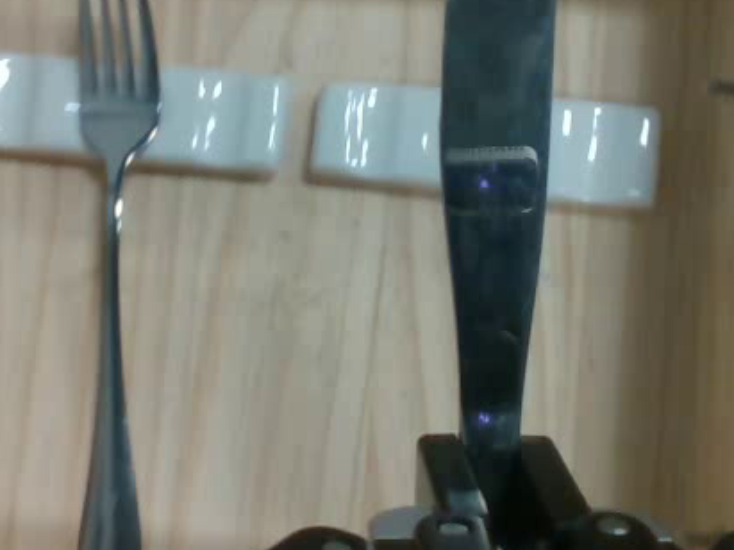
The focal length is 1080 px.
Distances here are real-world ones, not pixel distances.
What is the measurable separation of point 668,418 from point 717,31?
5.19 inches

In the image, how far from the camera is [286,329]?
368 millimetres

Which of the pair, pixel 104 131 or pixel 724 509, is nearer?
pixel 724 509

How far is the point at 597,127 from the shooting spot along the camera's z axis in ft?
1.22

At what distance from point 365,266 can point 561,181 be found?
0.07 meters

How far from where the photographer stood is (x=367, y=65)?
1.248 feet

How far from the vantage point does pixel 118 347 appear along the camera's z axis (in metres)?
0.36

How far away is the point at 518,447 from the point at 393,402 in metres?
0.19

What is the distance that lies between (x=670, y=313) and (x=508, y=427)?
0.20 m

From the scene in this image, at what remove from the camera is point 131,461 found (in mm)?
359

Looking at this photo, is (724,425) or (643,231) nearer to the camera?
(724,425)

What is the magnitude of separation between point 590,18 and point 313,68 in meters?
0.10

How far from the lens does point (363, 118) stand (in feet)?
1.22

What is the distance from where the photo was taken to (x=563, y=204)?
37.1 cm

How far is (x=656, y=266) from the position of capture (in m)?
0.37

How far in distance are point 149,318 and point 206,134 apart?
6.7 centimetres

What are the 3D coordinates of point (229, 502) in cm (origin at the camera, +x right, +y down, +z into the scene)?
(-4.6, 7.6, 35.8)

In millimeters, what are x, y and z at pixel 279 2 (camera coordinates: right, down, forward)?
(-31, -96, 384)

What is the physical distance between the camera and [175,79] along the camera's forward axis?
374 mm

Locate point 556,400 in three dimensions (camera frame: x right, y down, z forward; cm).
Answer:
(6.3, 4.2, 36.3)

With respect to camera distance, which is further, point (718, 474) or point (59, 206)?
point (59, 206)
